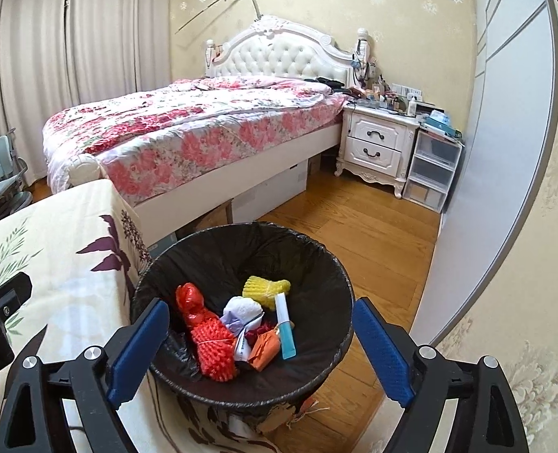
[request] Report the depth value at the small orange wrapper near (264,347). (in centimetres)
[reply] 30.3
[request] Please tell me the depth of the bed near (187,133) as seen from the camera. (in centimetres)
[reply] 75.2
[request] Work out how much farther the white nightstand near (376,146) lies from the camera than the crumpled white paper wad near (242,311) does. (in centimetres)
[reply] 120.4
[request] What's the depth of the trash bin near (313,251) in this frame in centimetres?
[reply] 35.4
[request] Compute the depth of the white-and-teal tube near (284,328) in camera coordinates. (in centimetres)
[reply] 31.5
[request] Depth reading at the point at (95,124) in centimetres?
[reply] 84.5
